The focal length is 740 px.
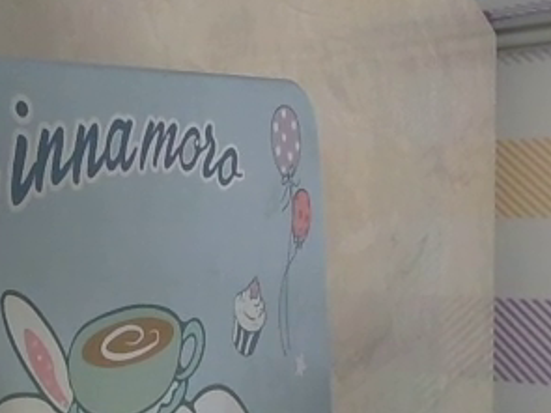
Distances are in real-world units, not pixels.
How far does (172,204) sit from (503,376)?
74.1cm

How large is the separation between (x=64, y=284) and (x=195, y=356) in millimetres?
40

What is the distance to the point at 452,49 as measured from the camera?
2.065ft

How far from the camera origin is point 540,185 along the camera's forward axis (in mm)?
818

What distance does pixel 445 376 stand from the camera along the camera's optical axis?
1.921ft

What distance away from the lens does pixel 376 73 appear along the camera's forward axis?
18.14 inches

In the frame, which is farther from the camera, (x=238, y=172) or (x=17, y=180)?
(x=238, y=172)

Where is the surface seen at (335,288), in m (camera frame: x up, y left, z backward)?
(-0.044, -0.031, -0.395)

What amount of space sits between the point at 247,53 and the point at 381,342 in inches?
8.71

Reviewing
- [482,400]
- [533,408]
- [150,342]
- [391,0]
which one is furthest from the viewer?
[533,408]

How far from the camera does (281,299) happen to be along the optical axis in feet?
0.570

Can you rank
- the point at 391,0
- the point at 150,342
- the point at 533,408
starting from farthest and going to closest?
1. the point at 533,408
2. the point at 391,0
3. the point at 150,342

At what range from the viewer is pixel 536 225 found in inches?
32.05

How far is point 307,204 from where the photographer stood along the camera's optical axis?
0.186 metres

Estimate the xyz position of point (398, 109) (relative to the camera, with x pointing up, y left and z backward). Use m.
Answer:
(0.065, -0.082, -0.497)

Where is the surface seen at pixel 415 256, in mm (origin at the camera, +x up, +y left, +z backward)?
(-35, -97, -523)

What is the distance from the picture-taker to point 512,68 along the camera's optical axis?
2.789 ft

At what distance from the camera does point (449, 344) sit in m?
0.599

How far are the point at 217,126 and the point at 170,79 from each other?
0.67 inches

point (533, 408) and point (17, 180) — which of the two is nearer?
point (17, 180)

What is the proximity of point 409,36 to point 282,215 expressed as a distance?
1.261ft

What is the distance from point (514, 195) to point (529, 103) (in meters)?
0.104
